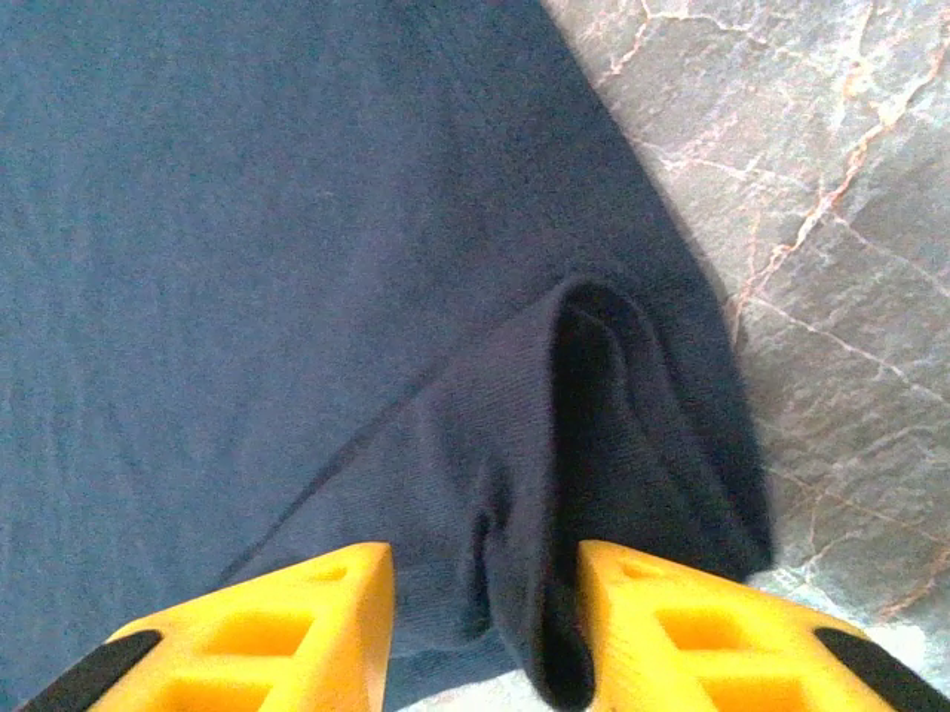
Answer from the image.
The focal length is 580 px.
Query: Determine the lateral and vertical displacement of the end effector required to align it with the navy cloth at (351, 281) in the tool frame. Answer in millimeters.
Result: 33 mm left, then 25 mm up
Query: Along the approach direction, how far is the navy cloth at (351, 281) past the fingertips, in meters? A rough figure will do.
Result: 0.07 m
